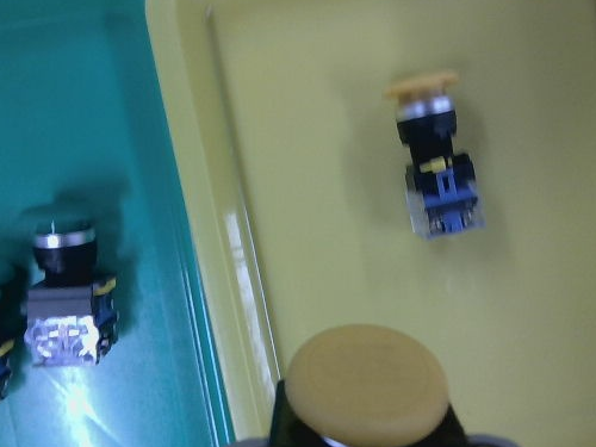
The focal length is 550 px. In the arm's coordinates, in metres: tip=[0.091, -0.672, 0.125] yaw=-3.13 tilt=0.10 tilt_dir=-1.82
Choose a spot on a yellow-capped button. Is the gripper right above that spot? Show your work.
Yellow-capped button: at (368, 387)
Where the gripper would land: (357, 413)
Gap right in the image ≈ 0.000 m
Gap up in the image ≈ 0.016 m
Image right, in the arm's axes = (cos(yaw), sin(yaw)) = (cos(-3.13), sin(-3.13)) = (-1.000, -0.012)
Image up, in the arm's axes = (-sin(yaw), cos(yaw)) = (0.012, -1.000)
Move = gap right × image right + gap up × image up = 0.000 × (-1.000, -0.012) + 0.016 × (0.012, -1.000) = (0.000, -0.016) m
Goal = tip + move = (0.091, -0.672) + (0.000, -0.016) = (0.091, -0.688) m
Length of the move = √(0.000² + (-0.016)²) = 0.016 m
Lined up (within 0.02 m)? 0.016 < 0.02, so yes
